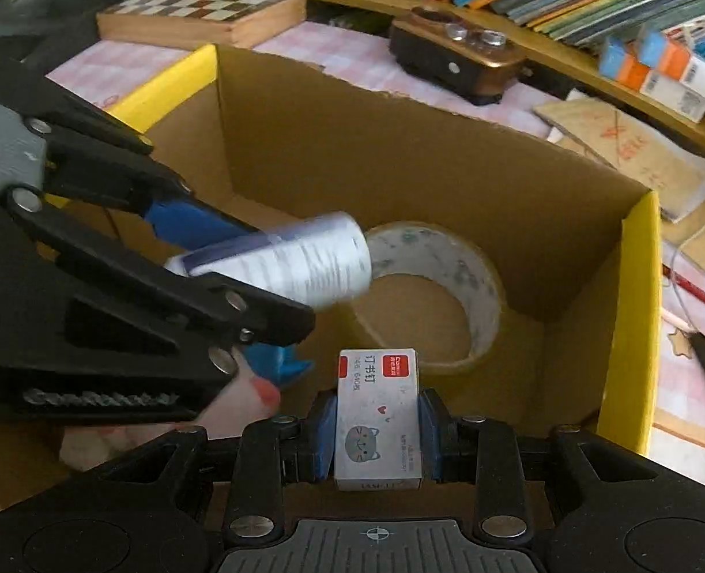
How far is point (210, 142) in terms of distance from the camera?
244 millimetres

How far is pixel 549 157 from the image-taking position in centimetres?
16.9

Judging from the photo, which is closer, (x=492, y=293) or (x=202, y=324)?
(x=202, y=324)

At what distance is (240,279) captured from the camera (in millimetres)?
139

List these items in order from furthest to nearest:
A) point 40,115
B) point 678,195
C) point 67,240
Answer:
point 678,195, point 40,115, point 67,240

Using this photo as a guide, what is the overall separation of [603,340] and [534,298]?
8.6 centimetres

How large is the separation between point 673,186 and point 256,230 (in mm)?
406

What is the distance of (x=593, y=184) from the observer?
0.165 meters

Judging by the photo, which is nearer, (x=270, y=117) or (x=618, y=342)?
(x=618, y=342)

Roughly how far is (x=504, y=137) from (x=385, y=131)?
0.058 meters

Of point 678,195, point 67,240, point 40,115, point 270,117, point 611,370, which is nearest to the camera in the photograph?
point 67,240

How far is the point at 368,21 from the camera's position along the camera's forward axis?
0.504 metres

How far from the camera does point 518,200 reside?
19.2 cm

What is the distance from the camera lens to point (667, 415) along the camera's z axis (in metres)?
0.212

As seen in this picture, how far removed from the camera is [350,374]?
147mm

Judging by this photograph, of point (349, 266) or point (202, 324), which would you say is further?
point (349, 266)

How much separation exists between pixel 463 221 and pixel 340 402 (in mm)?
124

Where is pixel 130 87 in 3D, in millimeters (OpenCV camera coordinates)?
(-251, -222, 398)

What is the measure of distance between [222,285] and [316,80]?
0.127 metres

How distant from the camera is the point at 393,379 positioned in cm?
14.4

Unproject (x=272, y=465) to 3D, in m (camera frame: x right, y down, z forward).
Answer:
(-0.015, 0.033, 0.074)

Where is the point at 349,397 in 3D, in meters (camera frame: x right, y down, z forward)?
(-0.001, 0.037, 0.140)

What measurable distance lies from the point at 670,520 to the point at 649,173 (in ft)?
1.356
